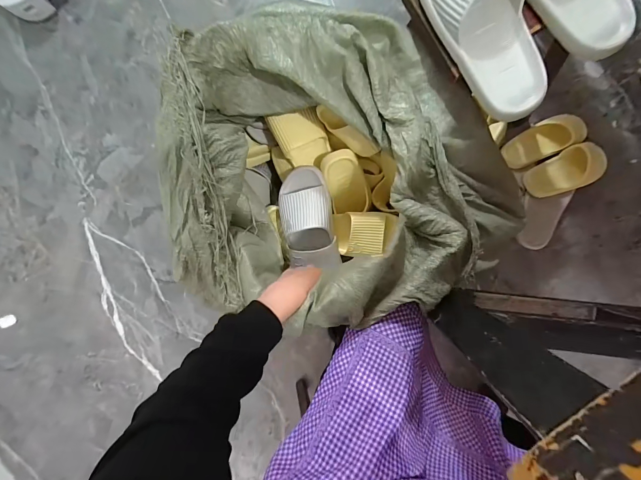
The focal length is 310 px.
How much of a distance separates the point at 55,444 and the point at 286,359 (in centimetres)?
102.5

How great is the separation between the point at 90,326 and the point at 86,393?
0.246 meters

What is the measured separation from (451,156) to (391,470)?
47.7 cm

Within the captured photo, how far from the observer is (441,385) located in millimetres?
600

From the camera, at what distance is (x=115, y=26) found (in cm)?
109.9

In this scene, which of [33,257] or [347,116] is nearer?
[347,116]

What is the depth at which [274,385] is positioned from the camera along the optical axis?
1036 millimetres

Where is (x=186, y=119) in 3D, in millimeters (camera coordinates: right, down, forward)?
(-203, -183, 468)

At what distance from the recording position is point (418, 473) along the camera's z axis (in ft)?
1.379

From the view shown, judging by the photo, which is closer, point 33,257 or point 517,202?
point 517,202

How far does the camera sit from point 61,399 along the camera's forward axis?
1.223 meters

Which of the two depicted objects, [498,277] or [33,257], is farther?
[33,257]

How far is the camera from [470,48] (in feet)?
1.422

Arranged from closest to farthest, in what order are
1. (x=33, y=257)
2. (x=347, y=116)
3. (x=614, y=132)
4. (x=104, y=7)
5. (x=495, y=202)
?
(x=347, y=116), (x=495, y=202), (x=614, y=132), (x=104, y=7), (x=33, y=257)

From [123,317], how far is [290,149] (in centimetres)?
94.9

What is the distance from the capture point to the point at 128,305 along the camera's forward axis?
45.06 inches

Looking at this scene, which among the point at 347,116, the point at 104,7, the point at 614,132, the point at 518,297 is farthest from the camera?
the point at 104,7

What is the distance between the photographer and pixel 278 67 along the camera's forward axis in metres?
0.459

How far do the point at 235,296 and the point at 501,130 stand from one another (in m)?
0.833

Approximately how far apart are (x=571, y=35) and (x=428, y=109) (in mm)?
201

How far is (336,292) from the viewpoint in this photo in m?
0.431

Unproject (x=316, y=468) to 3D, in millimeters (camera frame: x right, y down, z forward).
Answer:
(-5, 289, 391)

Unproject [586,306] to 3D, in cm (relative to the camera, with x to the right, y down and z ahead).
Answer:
(51.8, 13.1, 60.2)
